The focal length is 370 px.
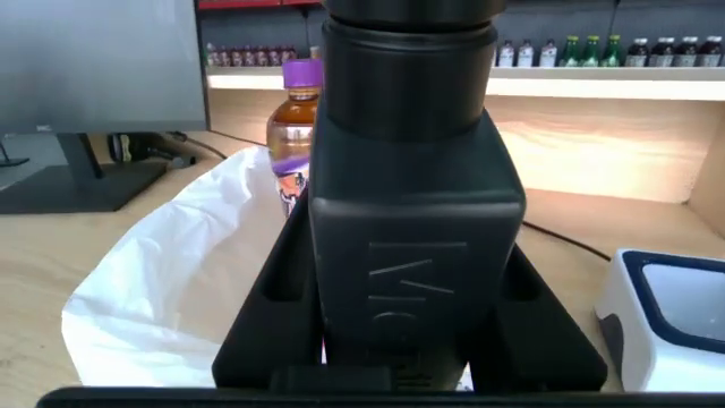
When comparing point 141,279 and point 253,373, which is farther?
point 141,279

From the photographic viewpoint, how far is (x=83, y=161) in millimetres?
588

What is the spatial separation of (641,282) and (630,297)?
0.016 meters

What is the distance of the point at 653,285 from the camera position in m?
0.259

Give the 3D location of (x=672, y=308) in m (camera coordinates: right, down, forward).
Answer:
(0.209, 0.070, 0.245)

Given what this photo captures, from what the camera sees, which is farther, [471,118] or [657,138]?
[657,138]

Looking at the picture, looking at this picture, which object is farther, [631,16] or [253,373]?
[631,16]

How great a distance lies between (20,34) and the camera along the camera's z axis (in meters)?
0.519

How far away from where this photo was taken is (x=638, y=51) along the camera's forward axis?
1.394 meters

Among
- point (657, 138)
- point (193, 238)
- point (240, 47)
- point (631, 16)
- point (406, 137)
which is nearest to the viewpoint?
point (406, 137)

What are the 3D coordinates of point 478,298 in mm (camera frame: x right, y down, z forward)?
(22, 18, 70)

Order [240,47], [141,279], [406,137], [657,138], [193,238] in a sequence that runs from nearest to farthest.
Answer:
[406,137]
[141,279]
[193,238]
[657,138]
[240,47]

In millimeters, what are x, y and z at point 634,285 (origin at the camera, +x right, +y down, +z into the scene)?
(192, 56, 256)

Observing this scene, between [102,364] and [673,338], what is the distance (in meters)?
0.314

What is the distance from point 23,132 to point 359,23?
724 mm

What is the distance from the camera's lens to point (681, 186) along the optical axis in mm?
478

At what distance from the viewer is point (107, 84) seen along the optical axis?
52.7 centimetres

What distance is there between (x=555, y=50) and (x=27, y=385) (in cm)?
189.1

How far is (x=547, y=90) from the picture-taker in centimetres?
39.7

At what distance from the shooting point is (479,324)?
77 mm

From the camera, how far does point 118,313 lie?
0.192 m

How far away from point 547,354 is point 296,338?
47mm

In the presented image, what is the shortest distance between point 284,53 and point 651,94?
1.619m
